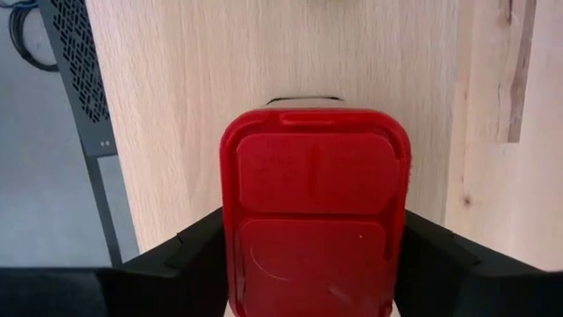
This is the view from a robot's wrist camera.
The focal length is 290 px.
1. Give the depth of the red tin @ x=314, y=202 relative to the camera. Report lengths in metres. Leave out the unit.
0.072
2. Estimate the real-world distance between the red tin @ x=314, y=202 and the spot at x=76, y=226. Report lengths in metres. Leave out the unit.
1.735
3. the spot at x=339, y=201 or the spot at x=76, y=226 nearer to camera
spot at x=339, y=201
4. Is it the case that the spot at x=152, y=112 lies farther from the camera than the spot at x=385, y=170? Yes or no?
yes
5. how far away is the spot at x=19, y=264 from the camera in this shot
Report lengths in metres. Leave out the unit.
1.596
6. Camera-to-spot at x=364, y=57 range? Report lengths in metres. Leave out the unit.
0.137
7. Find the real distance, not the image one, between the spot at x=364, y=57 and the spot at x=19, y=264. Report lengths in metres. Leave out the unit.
2.207
